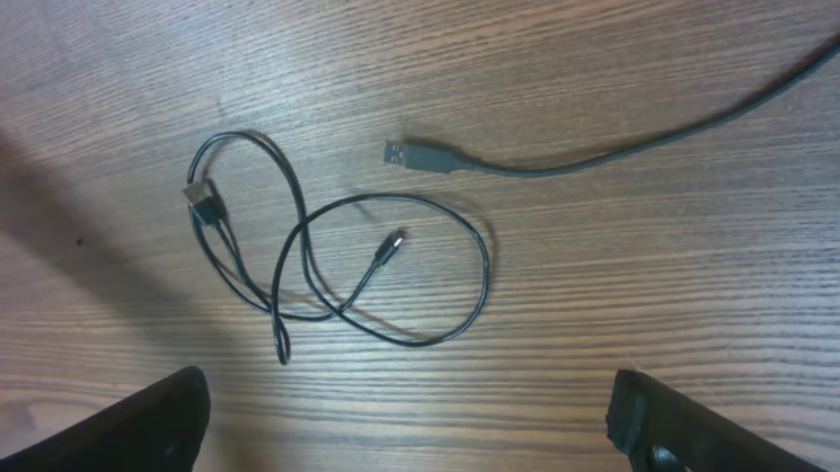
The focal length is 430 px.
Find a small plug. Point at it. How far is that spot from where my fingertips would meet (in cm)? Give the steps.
Where the fingertips would meet: at (414, 391), depth ≈ 9.5 cm
Small plug: at (205, 209), depth ≈ 28.1 cm
Forward = object depth - fingertip depth = 28.1 - 9.5 = 18.6 cm
Right of the fingertips ≈ -13.9 cm
Down from the fingertips ≈ -5.2 cm
Distance = √(forward² + right² + down²) = √(18.6² + (-13.9)² + (-5.2)²) = 23.8 cm
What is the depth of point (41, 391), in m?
0.44
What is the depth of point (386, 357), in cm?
30.0
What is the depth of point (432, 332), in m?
0.28
